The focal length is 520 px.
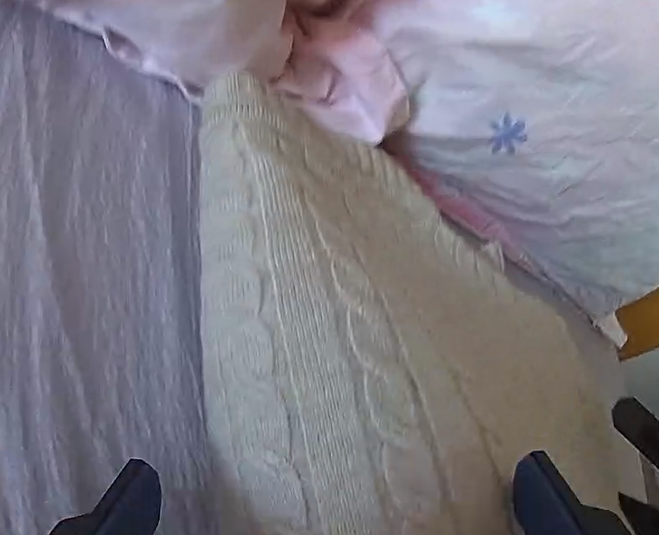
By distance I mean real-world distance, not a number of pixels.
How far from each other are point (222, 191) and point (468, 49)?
0.470 ft

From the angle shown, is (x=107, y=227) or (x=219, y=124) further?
(x=219, y=124)

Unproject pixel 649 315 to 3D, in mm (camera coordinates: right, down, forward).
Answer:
(1082, 135, 1502)

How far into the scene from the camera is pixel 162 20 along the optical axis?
0.545 feet

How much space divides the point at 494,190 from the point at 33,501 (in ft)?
0.927

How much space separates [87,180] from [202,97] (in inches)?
2.70

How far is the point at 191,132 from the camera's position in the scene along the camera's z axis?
0.619 ft

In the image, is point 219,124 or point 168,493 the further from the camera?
point 219,124

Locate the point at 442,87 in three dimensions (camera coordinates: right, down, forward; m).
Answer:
(0.055, -0.090, 0.241)

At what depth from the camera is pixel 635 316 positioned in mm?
1539

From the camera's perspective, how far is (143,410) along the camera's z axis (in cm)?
12.8

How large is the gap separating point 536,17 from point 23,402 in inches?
9.91

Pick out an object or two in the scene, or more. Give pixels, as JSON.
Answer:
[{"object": "cream cable-knit sweater", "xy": [342, 450]}]

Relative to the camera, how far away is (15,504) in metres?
0.092

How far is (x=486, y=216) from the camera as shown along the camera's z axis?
0.342 m

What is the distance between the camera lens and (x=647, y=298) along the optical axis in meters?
1.523

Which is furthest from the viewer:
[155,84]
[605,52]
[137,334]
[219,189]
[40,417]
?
[605,52]

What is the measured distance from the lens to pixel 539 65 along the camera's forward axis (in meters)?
0.227
